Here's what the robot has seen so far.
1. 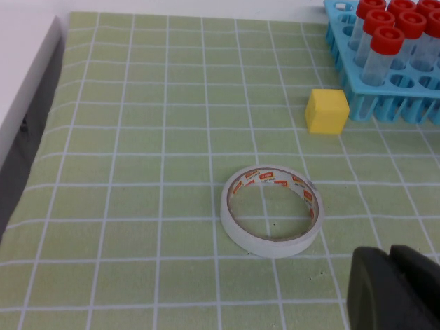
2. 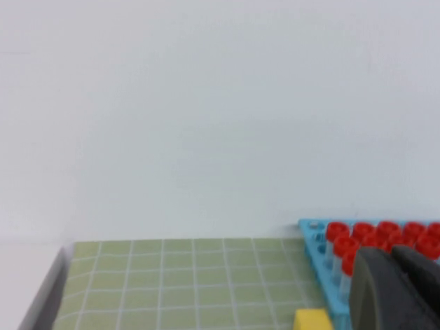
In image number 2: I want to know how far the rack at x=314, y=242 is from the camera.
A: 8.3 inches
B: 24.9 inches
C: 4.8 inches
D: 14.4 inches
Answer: B
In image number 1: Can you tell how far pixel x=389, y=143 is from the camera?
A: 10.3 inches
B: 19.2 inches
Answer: B
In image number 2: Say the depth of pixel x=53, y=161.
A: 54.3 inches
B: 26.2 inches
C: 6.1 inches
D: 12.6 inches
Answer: B
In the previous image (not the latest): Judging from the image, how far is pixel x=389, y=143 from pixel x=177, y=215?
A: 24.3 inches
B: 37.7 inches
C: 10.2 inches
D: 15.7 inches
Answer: C
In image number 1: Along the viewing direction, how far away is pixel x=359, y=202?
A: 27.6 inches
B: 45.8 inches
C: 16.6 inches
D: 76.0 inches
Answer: C
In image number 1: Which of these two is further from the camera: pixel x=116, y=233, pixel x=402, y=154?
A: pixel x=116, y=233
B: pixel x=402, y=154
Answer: B
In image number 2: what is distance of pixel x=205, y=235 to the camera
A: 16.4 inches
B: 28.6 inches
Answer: B
